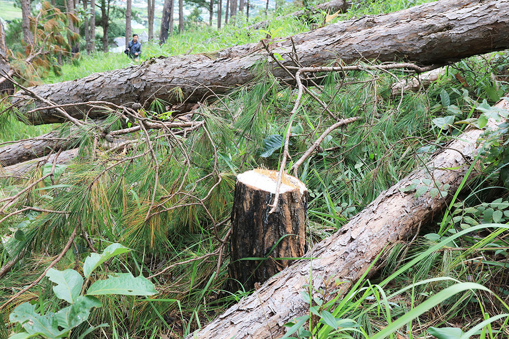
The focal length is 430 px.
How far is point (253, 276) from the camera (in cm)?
146.1
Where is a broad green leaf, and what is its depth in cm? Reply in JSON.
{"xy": [122, 286], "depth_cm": 98.9}
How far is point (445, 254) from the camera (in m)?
1.342
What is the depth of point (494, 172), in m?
1.470
